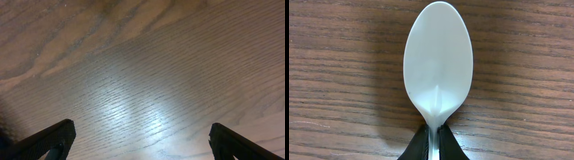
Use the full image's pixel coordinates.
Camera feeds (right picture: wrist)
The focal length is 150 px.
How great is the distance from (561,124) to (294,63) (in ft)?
0.590

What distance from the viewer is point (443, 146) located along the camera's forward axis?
6.2 centimetres

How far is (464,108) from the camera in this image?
0.096 metres

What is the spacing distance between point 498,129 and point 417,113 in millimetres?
56

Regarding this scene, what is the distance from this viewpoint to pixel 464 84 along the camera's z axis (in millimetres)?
88

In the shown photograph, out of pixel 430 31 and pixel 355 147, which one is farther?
pixel 355 147

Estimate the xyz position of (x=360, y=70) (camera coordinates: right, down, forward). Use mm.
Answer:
(-45, -6, 93)

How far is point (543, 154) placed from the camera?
3.98 inches

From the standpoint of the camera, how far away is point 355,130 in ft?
0.331

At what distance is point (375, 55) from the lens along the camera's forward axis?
91 millimetres

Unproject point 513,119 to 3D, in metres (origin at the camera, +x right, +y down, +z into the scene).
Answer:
(0.055, 0.027, 0.097)

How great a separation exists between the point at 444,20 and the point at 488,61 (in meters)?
0.037

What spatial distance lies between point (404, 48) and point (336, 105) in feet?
0.199

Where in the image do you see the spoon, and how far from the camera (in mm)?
(438, 62), 85 mm

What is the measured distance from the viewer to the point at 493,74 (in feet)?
0.300

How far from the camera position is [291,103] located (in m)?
0.098

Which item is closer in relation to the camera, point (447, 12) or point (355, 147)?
point (447, 12)
